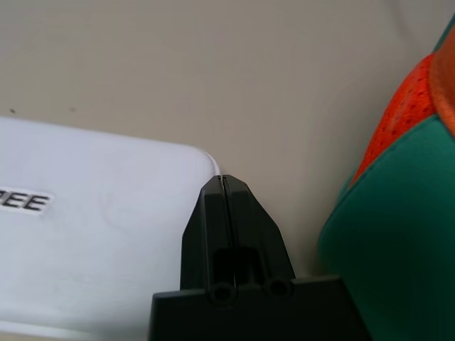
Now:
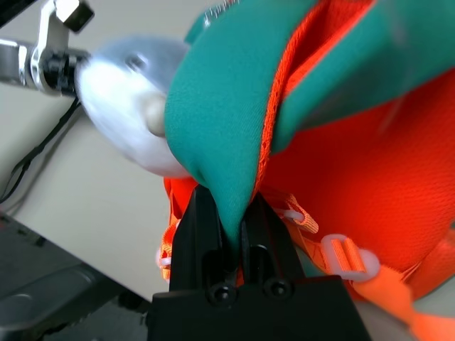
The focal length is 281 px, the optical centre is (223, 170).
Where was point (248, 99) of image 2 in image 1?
out of view
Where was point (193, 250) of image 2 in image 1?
on the gripper
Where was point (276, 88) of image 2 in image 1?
out of view
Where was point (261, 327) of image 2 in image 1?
on the gripper
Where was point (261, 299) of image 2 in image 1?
on the gripper
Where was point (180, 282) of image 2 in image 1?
on the gripper
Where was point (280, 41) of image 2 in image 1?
out of view
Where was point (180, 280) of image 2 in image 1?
on the gripper
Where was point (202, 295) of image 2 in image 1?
on the gripper
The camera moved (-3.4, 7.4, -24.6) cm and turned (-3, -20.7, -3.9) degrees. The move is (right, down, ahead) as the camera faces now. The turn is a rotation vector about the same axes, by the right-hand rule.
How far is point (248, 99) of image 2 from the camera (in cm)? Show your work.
In image 1: out of view, so can't triangulate
Depth ≈ 8.4 cm
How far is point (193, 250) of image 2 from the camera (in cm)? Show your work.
In image 1: it moves with the camera, so can't triangulate
Depth ≈ 8.2 cm
